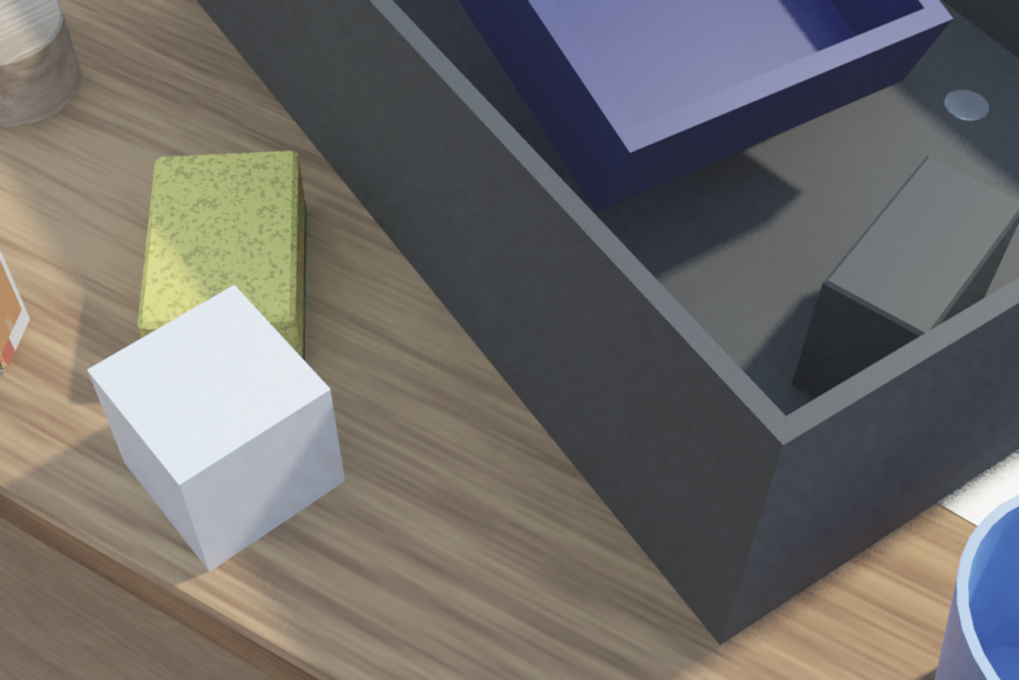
Question: From the camera, how far is point (85, 165)? [cm] Tell me briefly.
Answer: 57.3 cm.

Question: Estimate the distance from the camera to the sponge at (227, 238). [cm] Tell me briefly.
Answer: Around 50.4 cm.

Question: Estimate the camera's range to the block at (907, 273). [cm] Answer in a sentence.
Answer: That's 45.6 cm.

Question: Could you figure out which of the coin at (966, 106) and point (345, 576) is farther away? Answer in a sentence.
Answer: It's the coin at (966, 106).

Question: Out of point (626, 321) and point (663, 217), which is closer in? Tell me briefly.
Answer: Point (626, 321), I think.

Question: Can you tell how far point (677, 584) is from the camera? [cm] Tell me briefly.
Answer: 45.1 cm, roughly.

Question: Please compute the straight-line distance between the block at (907, 273) and the sponge at (227, 238). [cm] Tell me briefly.
Answer: Approximately 24.4 cm.

